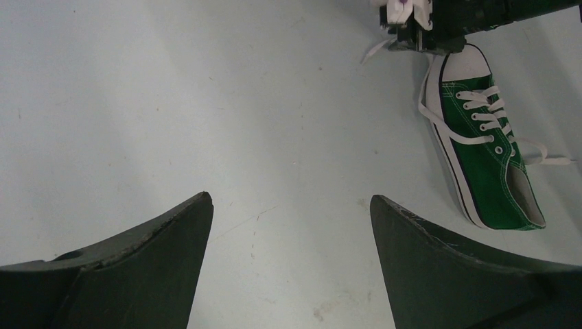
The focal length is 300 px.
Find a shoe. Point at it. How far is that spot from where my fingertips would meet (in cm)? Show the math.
Where the fingertips would meet: pixel (288, 200), depth ≈ 14.9 cm
Shoe: pixel (465, 113), depth ≈ 38.5 cm
Forward = object depth - fingertip depth = 38.5 - 14.9 = 23.6 cm
Right of the fingertips ≈ 22.9 cm
Down from the fingertips ≈ -8.6 cm
Total distance = sqrt(forward^2 + right^2 + down^2) = sqrt(23.6^2 + 22.9^2 + (-8.6)^2) = 34.0 cm
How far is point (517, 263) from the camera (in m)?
0.065
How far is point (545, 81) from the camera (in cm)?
45.5
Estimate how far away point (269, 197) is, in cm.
37.5
